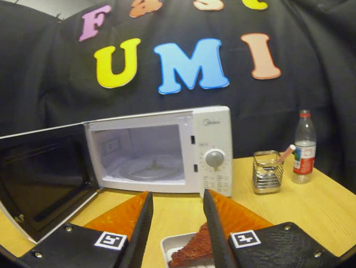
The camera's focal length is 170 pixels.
point 240,90 depth estimate = 0.706 meters
more distant: point 86,31 or the small metal-banded holder at pixel 267,171 = point 86,31
viewer distance to the plastic bottle at pixel 304,147 = 0.326 meters
